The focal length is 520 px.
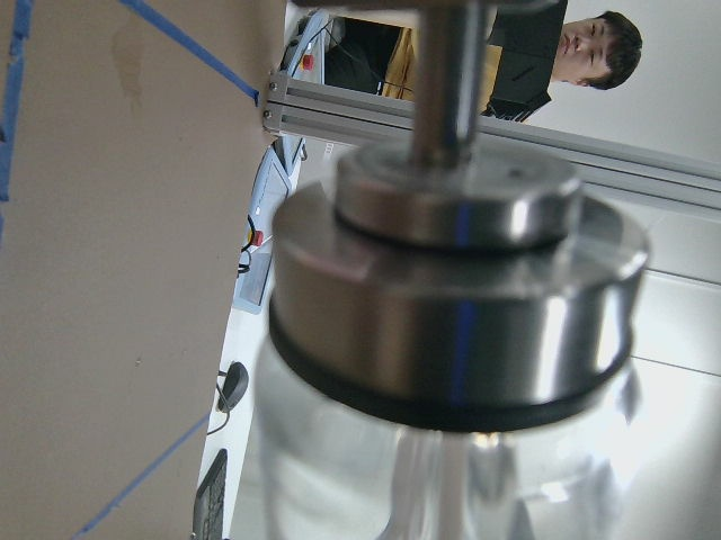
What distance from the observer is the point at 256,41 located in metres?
0.551

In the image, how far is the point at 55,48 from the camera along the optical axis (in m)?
0.271

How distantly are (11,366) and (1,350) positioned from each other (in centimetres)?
1.5

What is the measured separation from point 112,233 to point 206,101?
16.6cm

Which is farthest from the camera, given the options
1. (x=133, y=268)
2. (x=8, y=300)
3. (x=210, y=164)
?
(x=210, y=164)

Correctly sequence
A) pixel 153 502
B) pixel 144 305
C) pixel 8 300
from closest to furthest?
pixel 8 300 < pixel 144 305 < pixel 153 502

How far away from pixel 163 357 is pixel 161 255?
0.364 ft

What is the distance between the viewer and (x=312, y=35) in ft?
3.361

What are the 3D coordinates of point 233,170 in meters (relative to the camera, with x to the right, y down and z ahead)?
(-0.140, -0.107, 0.571)

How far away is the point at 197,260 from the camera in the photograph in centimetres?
52.8

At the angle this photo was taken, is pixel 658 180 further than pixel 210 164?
Yes

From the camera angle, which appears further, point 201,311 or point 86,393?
point 201,311

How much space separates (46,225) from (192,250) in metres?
0.212

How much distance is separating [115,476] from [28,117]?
1.062 feet

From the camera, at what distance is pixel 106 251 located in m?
0.361

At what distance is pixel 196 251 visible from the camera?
1.704 ft

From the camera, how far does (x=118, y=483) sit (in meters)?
0.461

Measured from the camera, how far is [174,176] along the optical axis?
0.435 m

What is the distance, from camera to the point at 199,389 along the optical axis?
0.621 metres

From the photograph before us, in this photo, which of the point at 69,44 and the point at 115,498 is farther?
the point at 115,498

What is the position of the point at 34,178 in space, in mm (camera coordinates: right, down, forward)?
(-175, -48, 277)

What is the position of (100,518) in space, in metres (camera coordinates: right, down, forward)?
(-0.222, 0.212, 0.441)

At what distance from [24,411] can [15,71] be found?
0.195 m
